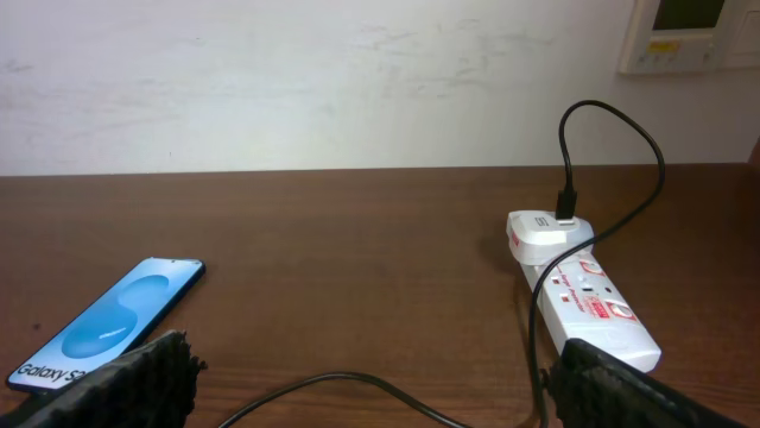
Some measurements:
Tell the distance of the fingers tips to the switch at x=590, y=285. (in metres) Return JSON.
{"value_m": 0.294}

